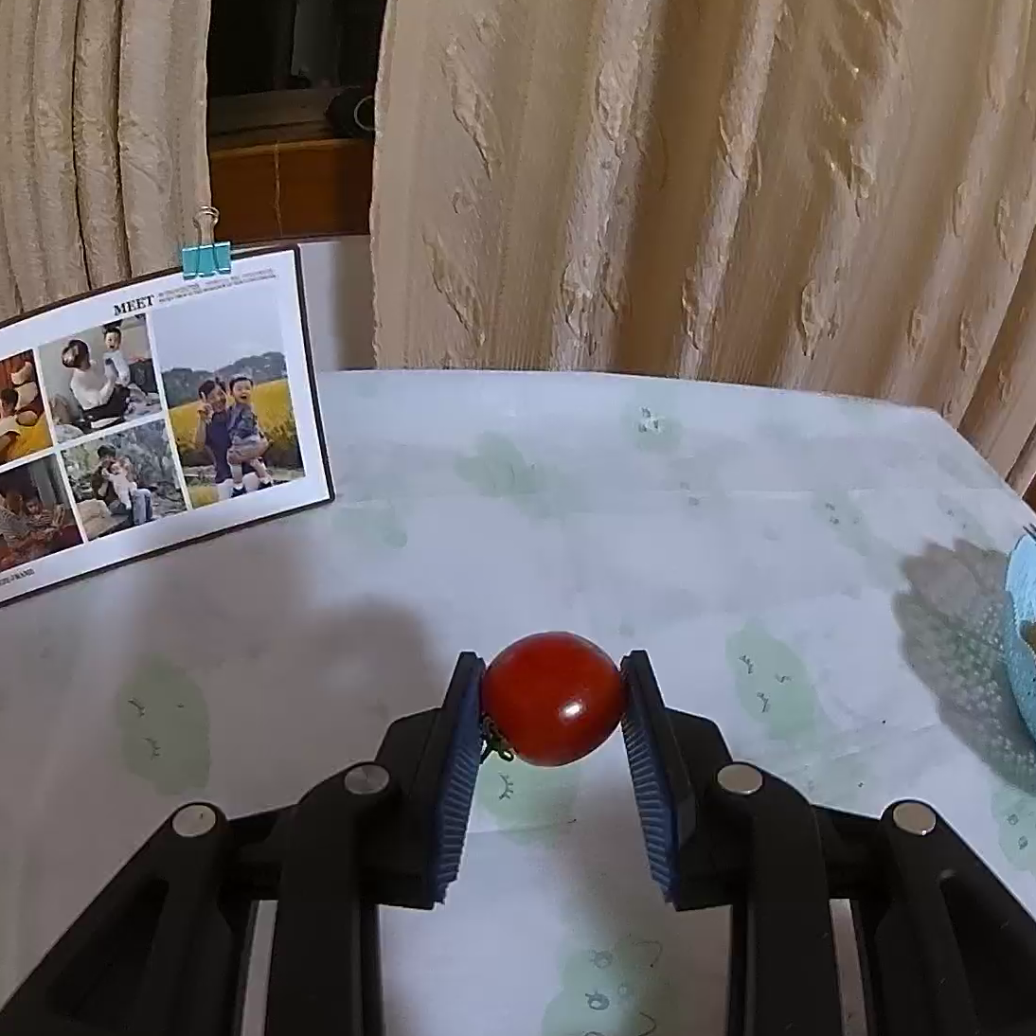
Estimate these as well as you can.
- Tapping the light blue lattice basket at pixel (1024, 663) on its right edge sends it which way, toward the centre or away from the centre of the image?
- Toward the centre
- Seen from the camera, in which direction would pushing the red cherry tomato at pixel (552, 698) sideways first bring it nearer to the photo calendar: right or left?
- Left
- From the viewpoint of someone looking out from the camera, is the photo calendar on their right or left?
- Left
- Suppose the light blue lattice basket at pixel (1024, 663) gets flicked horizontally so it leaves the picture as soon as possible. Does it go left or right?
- Right
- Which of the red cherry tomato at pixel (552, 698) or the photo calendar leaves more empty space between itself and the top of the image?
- The red cherry tomato
